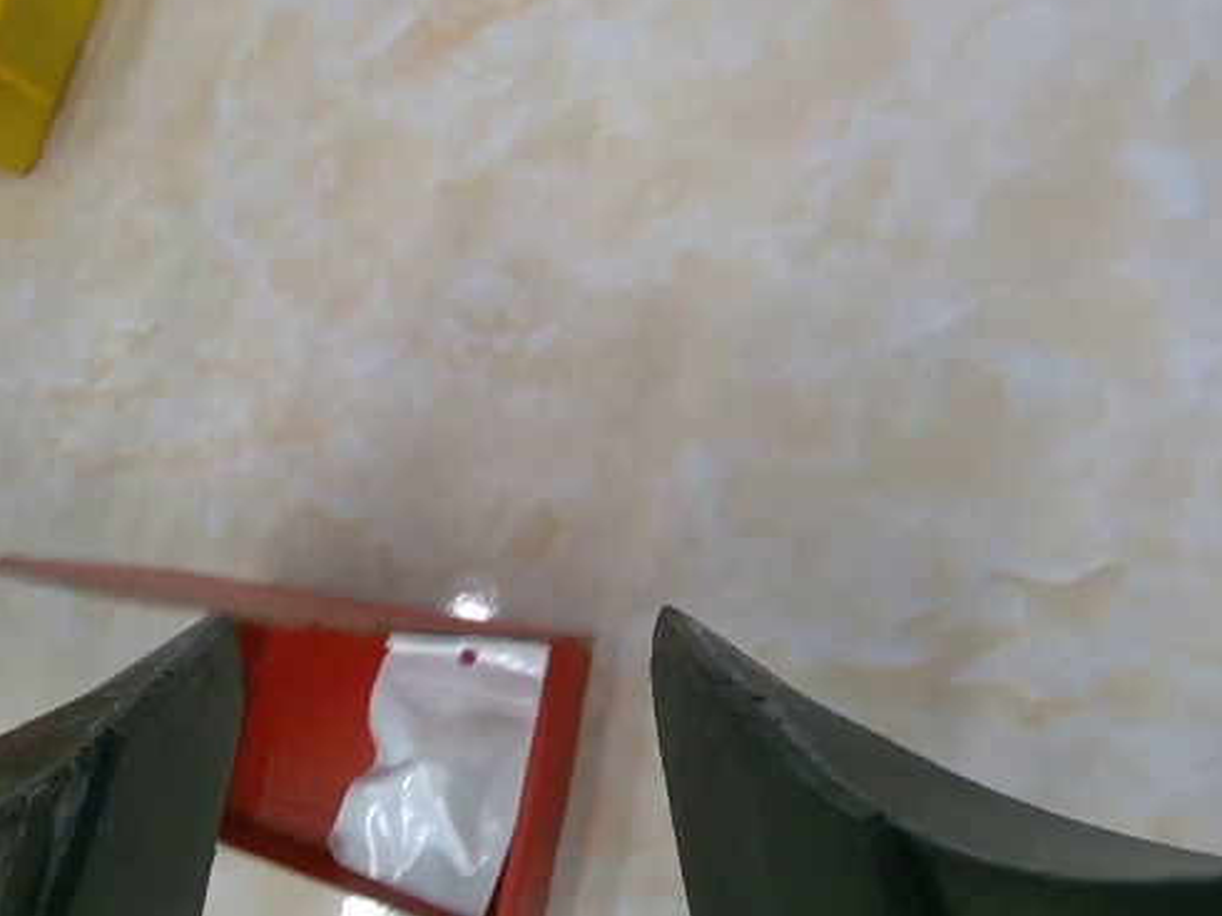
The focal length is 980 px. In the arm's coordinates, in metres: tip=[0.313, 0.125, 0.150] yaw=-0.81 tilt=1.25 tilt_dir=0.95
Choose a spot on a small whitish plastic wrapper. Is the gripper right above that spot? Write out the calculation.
Small whitish plastic wrapper: pixel (426, 822)
Spot straight below the gripper: (698, 723)
Offset right in the image ≈ -0.084 m
Offset up in the image ≈ -0.025 m
Image right, in the arm's axes = (cos(yaw), sin(yaw)) = (cos(-0.81), sin(-0.81)) = (0.689, -0.724)
Image up, in the arm's axes = (-sin(yaw), cos(yaw)) = (0.724, 0.689)
Move = offset right × image right + offset up × image up = -0.084 × (0.689, -0.724) + (-0.025) × (0.724, 0.689) = (-0.076, 0.044) m
Target = tip + move = (0.313, 0.125) + (-0.076, 0.044) = (0.237, 0.169) m
Length of the move = √((-0.076)² + 0.044²) = 0.088 m
Lined up (within 0.02 m)? 0.088 ≥ 0.02, so no
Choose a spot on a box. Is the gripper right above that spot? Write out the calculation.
Box: pixel (309, 645)
Spot straight below the gripper: (698, 723)
Offset right in the image ≈ -0.131 m
Offset up in the image ≈ 0.032 m
Image right, in the arm's axes = (cos(yaw), sin(yaw)) = (cos(-0.81), sin(-0.81)) = (0.689, -0.724)
Image up, in the arm's axes = (-sin(yaw), cos(yaw)) = (0.724, 0.689)
Move = offset right × image right + offset up × image up = -0.131 × (0.689, -0.724) + 0.032 × (0.724, 0.689) = (-0.067, 0.117) m
Target = tip + move = (0.313, 0.125) + (-0.067, 0.117) = (0.246, 0.242) m
Length of the move = √((-0.067)² + 0.117²) = 0.135 m
Lined up (within 0.02 m)? 0.135 ≥ 0.02, so no
